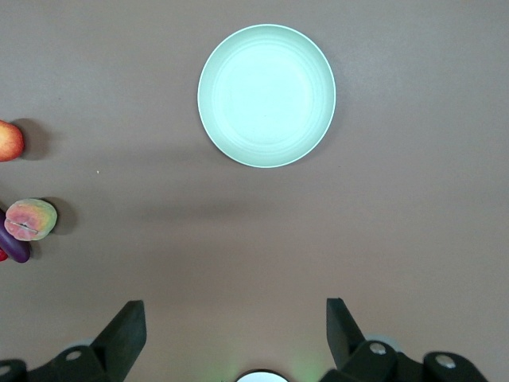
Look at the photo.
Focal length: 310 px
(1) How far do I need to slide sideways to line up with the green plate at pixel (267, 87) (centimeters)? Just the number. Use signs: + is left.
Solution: -3.3
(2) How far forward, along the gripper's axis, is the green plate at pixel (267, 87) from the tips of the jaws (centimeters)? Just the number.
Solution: 37.6
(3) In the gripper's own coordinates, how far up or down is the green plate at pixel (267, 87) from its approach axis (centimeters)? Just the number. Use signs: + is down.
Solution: -19.2
